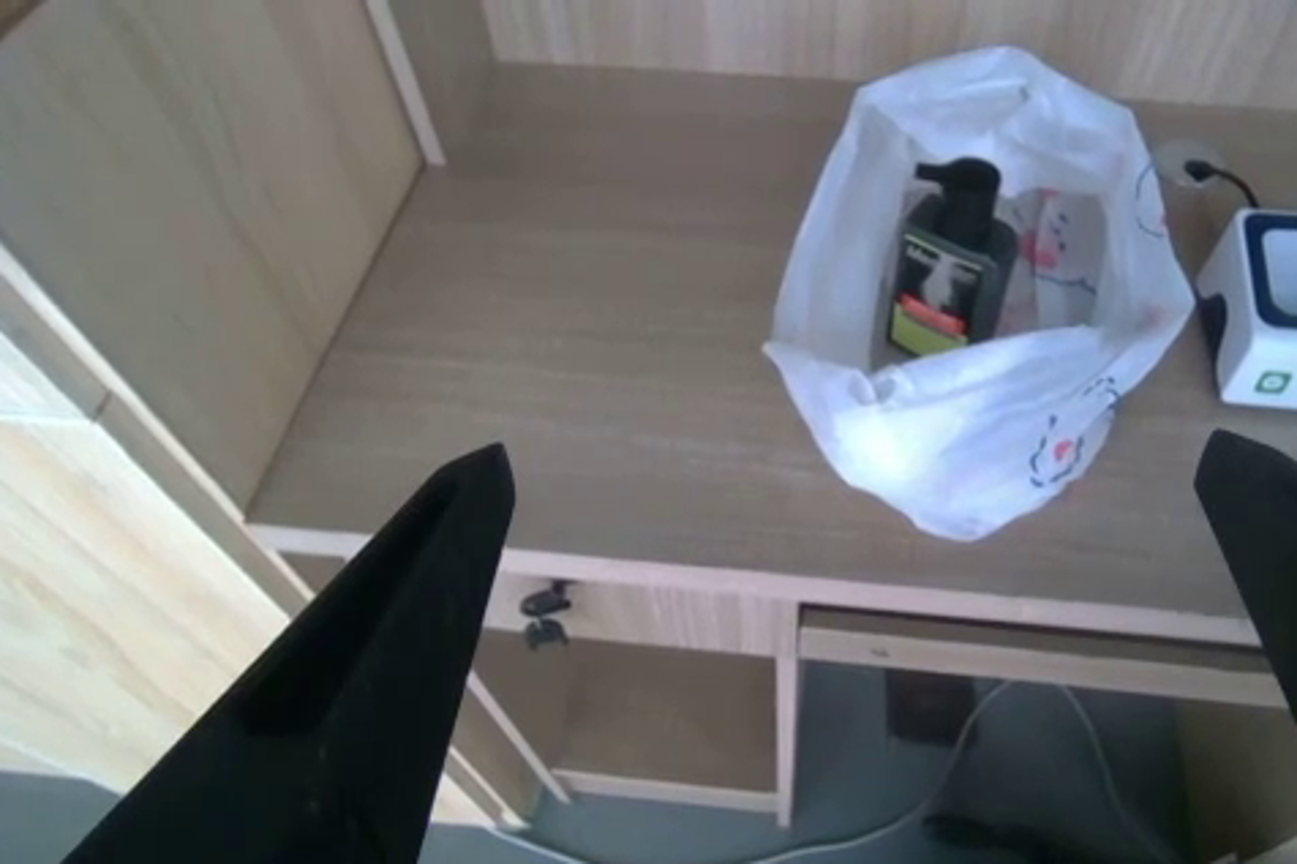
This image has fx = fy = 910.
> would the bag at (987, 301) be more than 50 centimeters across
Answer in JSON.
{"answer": false}
